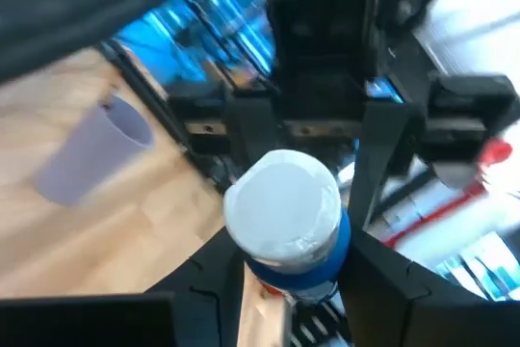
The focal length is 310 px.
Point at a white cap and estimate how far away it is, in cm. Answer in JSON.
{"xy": [282, 201], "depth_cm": 7.1}
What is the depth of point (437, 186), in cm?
70.8
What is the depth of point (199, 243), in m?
0.567
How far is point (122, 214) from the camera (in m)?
0.451
